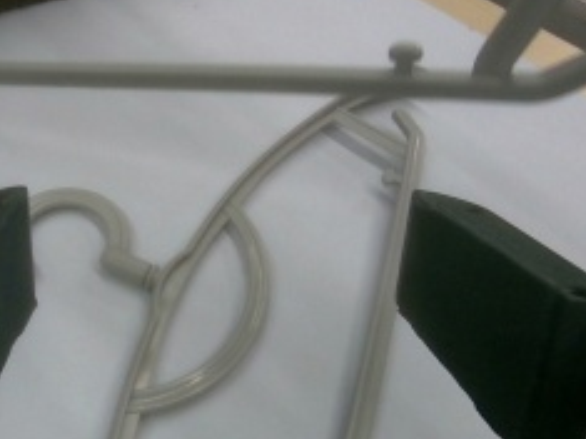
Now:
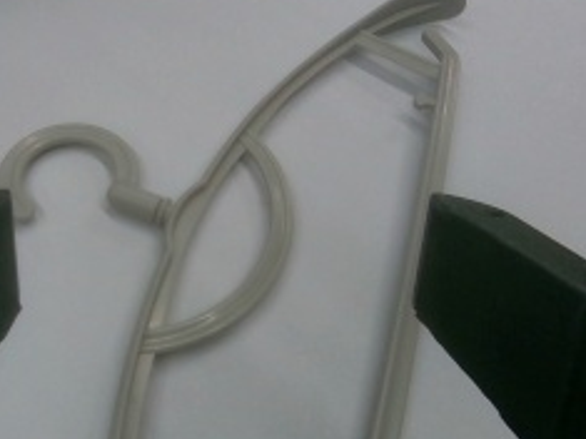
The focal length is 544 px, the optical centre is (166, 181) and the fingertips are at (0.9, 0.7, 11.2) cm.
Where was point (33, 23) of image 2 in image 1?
[35, 86]
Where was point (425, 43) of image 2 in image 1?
[395, 121]
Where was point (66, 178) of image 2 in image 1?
[63, 240]
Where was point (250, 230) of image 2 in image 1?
[230, 296]
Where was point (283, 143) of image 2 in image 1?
[263, 213]
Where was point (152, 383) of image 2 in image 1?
out of view
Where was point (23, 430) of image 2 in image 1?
out of view
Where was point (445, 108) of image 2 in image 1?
[410, 186]
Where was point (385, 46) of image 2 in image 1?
[359, 123]
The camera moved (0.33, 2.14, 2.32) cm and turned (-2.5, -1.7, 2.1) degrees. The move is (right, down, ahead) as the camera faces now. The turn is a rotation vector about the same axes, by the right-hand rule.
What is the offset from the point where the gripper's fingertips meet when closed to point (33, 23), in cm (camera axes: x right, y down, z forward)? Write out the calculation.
Same point in image 1: (35, 86)
Lens distortion: small
Corrected for the turn = (35, 86) rotated by (2.5, 1.7, -2.1) degrees = (47, 67)
Parallax in y = 67 - 23 = 44 px
Pixels from centre = 67 - 181 = -114 px
Depth = (focal length * move down - pixels from centre * move ahead) / parallax = (544 * 2.14 - (-114) * 2.32) / 44 = (1164.16 - (-264.48)) / 44 = 1428.64 / 44 = 32.5 cm
Right of the camera = (x - centre x) * depth / focal length = (33 - 166) * 32.5 / 544 = -7.9 cm
Down from the camera = (y - centre y) * depth / focal length = (23 - 181) * 32.5 / 544 = -9.4 cm
Offset = (right, down, depth) - fingertips = (-7.9, -9.4, 32.5) - (0.9, 0.7, 11.2) = (-8.8, -10.1, 21.3) cm
Between the fingers? no
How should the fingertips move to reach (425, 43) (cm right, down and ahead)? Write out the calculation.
Same point in image 1: (395, 121)
Lens distortion: small
Corrected for the turn = (395, 121) rotated by (2.5, 1.7, -2.1) degrees = (413, 87)
Parallax in y = 87 - 43 = 44 px
Pixels from centre = 87 - 181 = -94 px
Depth = (focal length * move down - pixels from centre * move ahead) / parallax = (544 * 2.14 - (-94) * 2.32) / 44 = (1164.16 - (-218.08)) / 44 = 1382.24 / 44 = 31.4 cm
Right of the camera ~ 15.1 cm
Down from the camera ~ -8.0 cm
Offset = (right, down, depth) - fingertips = (15.1, -8.0, 31.4) - (0.9, 0.7, 11.2) = (14.2, -8.7, 20.2) cm
Between the fingers? no
